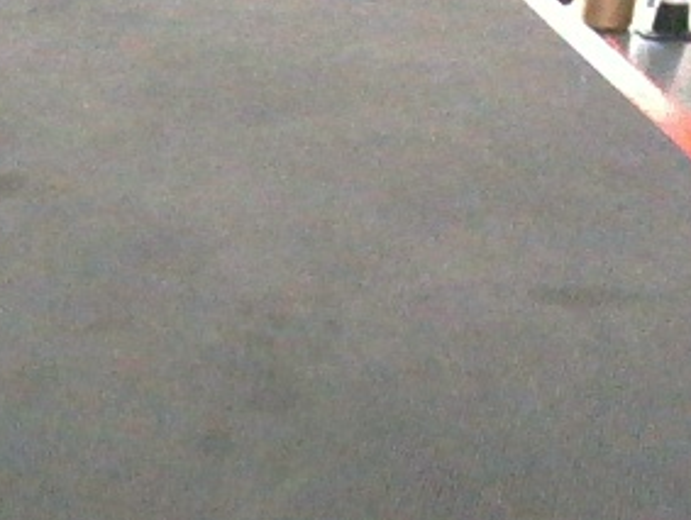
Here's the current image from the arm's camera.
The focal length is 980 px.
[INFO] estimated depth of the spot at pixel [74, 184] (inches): 19.5
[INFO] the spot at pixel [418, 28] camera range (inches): 34.2
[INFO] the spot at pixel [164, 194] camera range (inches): 19.3
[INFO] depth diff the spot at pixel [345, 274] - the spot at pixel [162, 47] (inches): -14.9
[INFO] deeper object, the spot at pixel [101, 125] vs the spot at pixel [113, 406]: spot at pixel [101, 125]
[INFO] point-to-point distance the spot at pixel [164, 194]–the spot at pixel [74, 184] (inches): 1.9
